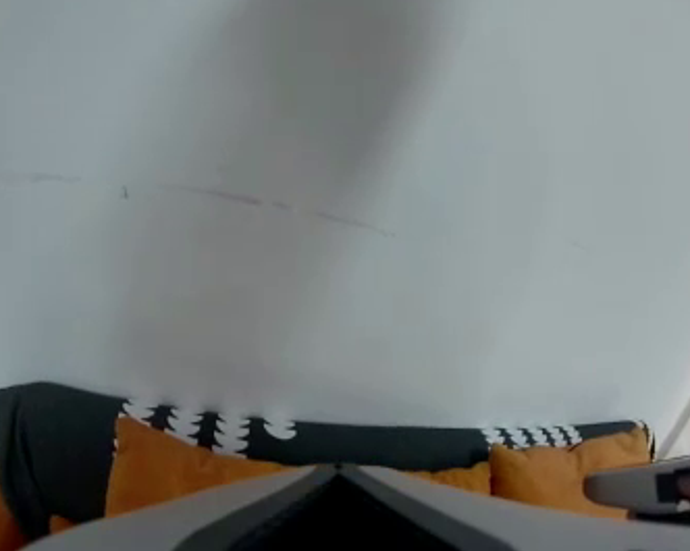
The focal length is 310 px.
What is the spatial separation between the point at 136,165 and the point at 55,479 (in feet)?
1.280

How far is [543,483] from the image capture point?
14.24 inches

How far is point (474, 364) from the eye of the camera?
448mm

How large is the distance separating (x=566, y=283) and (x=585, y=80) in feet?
1.050

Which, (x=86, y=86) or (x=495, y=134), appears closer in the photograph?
(x=86, y=86)

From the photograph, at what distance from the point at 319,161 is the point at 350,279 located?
0.139m

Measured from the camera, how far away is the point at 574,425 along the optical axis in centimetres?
56.3

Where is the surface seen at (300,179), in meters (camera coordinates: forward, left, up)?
(0.335, 0.048, 0.104)

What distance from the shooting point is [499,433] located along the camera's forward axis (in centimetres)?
48.2

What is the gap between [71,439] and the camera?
280 millimetres

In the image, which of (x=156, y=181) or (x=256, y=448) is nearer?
(x=156, y=181)

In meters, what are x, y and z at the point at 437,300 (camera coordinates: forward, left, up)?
(0.406, -0.123, -0.032)

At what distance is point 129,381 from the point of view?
1.108ft

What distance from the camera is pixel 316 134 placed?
0.328 meters

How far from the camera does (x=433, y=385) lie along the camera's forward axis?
0.439 metres

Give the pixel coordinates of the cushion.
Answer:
[210, 462]

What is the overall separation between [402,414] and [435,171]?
342 mm

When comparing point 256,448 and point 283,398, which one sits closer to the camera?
point 256,448
